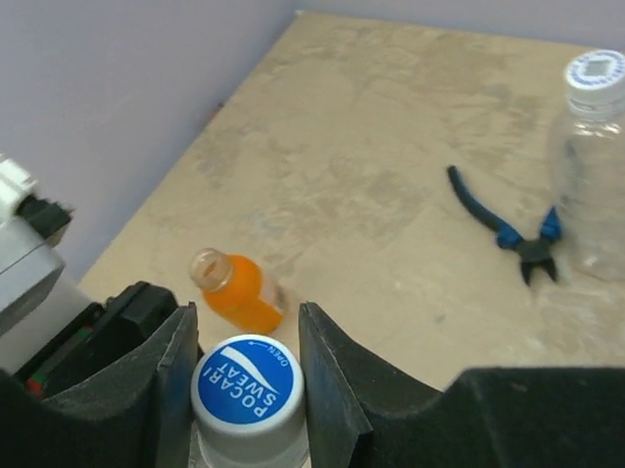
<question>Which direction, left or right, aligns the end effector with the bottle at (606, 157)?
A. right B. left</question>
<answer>A</answer>
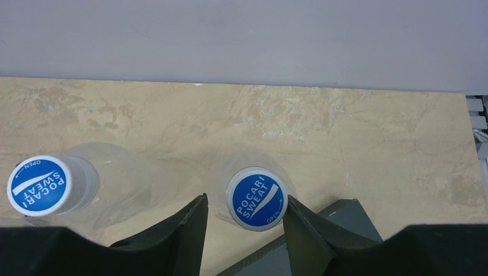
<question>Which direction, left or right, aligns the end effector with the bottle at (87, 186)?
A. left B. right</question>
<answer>A</answer>
